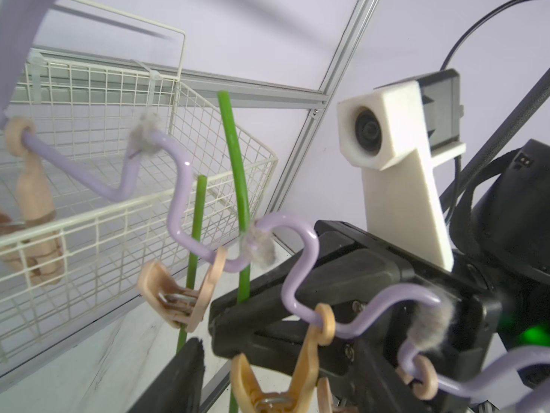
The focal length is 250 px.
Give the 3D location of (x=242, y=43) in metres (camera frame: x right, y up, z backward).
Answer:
(-0.045, 0.212, -0.355)

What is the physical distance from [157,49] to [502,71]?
0.57 meters

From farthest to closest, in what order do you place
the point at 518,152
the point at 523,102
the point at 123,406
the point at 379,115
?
the point at 123,406
the point at 523,102
the point at 518,152
the point at 379,115

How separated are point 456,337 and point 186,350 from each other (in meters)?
0.10

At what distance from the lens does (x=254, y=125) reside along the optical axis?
0.49 meters

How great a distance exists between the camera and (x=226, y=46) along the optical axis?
336mm

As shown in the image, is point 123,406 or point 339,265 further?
point 123,406

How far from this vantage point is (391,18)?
52.2cm

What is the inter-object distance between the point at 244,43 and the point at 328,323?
14.66 inches

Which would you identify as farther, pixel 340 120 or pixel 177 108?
pixel 177 108

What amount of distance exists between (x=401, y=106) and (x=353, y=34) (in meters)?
0.56

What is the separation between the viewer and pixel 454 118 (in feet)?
0.37

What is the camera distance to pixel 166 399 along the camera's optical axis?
0.211 feet

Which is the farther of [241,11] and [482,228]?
[241,11]

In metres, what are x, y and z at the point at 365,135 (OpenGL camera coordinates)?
(0.042, 0.031, -0.116)

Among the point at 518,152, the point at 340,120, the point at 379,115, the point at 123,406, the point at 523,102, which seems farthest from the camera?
the point at 123,406

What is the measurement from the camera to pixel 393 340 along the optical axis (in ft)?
0.37

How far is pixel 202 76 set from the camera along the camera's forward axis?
0.33m

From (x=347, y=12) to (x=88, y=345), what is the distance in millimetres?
742

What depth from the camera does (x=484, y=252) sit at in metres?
0.15

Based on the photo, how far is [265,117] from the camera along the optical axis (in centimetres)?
50.5

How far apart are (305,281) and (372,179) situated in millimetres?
65

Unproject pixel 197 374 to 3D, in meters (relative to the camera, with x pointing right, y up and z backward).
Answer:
(-0.026, -0.054, -0.086)
